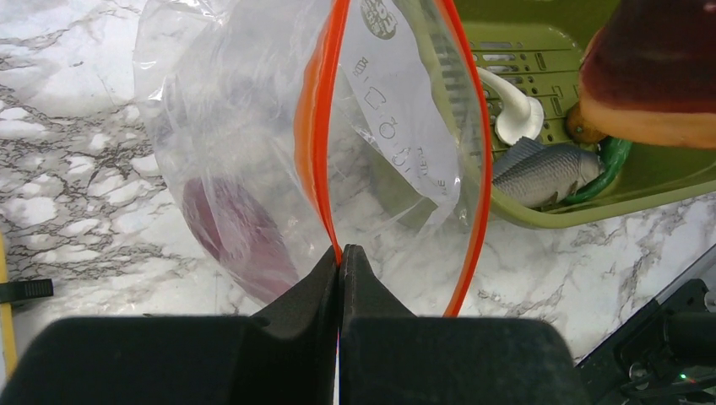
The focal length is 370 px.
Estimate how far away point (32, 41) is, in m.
0.302
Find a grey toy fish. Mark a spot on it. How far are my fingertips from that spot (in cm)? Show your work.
Where the fingertips would meet: pixel (343, 252), depth ≈ 14.9 cm
Grey toy fish: pixel (543, 172), depth ≈ 37.8 cm
Forward = object depth − fingertip depth = 37.8 − 14.9 = 22.9 cm
Right of the fingertips ≈ 19.6 cm
Down from the fingertips ≈ -5.4 cm
Total distance = √(forward² + right² + down²) = √(22.9² + 19.6² + (-5.4)²) = 30.6 cm
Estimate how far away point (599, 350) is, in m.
0.421
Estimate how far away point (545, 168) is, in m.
0.379
